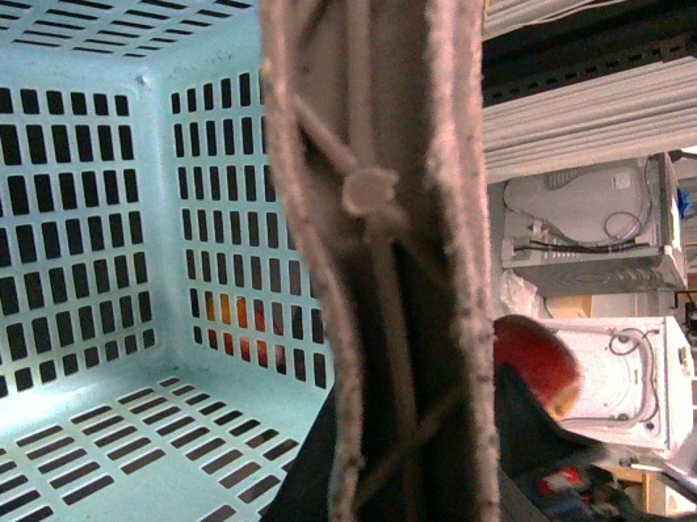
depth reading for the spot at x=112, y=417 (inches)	11.9
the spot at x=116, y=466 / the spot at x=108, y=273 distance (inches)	4.6
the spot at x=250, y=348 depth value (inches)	12.6
